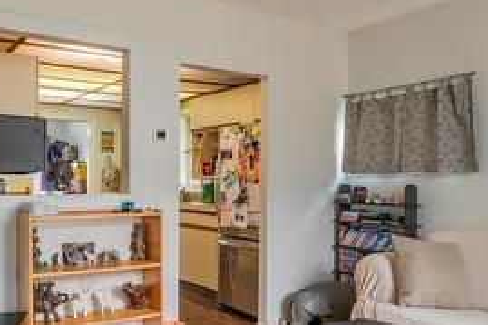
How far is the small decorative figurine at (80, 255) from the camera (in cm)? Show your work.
Opposite edges: (60, 254), (96, 254)
Physical span ~ 21.8 cm
Apparent span = 96 - 60 = 36 px
Focal length ~ 480 px
Depth = focal length * physical span / apparent span = 480 * 21.8 / 36 = 290.7 cm
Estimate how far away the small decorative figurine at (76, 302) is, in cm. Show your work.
Opposite edges: (76, 291), (76, 317)
Physical span ~ 16.3 cm
Apparent span = 317 - 291 = 26 px
Depth = focal length * physical span / apparent span = 480 * 16.3 / 26 = 300.9 cm
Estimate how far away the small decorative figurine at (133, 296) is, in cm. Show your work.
Opposite edges: (134, 283), (134, 310)
Physical span ~ 17.5 cm
Apparent span = 310 - 283 = 27 px
Depth = focal length * physical span / apparent span = 480 * 17.5 / 27 = 311.1 cm
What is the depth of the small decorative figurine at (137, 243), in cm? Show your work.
Opposite edges: (137, 222), (138, 260)
Physical span ~ 24.6 cm
Apparent span = sqrt((138 - 137)**2 + (260 - 222)**2) = 38 px
Depth = focal length * physical span / apparent span = 480 * 24.6 / 38 = 310.7 cm
